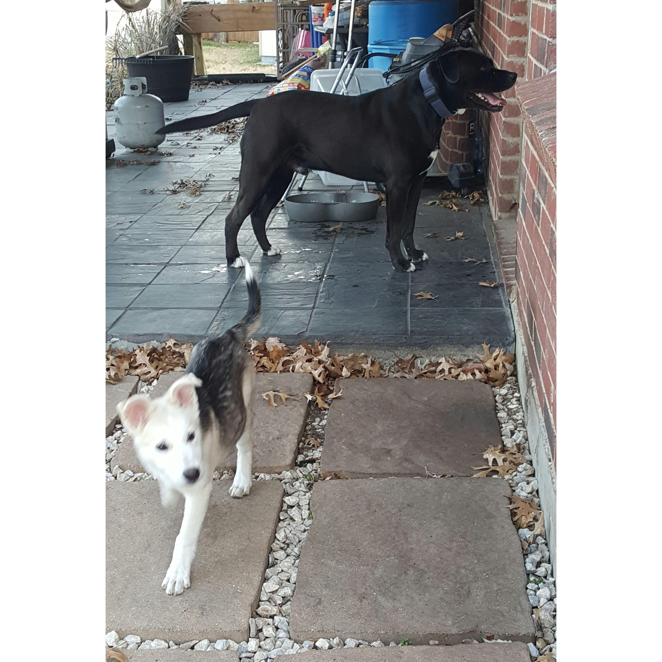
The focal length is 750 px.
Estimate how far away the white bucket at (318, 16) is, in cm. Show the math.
Opposite edges: (317, 5), (317, 25)
Actual size ~ 30.5 cm
Size in pixels = 25 - 5 = 20 px
Distance from the camera = focal length * actual size / size in pixels = 750 * 30.5 / 20 = 1143.8 cm
